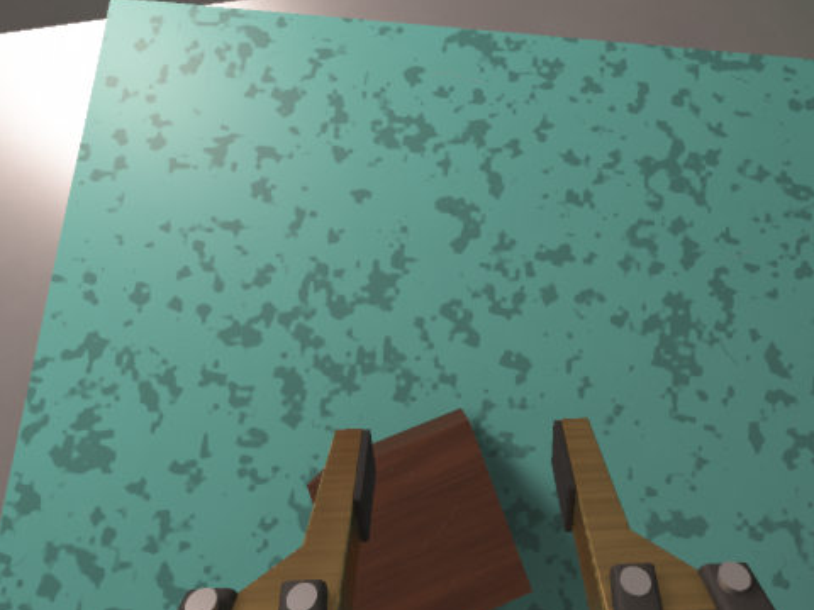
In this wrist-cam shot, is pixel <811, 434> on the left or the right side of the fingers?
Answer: Right for pixel <811, 434>.
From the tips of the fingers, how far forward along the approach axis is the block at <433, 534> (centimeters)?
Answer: The block at <433, 534>: 3.4 cm.
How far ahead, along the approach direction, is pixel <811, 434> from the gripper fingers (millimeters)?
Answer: Pixel <811, 434> is 91 mm ahead.
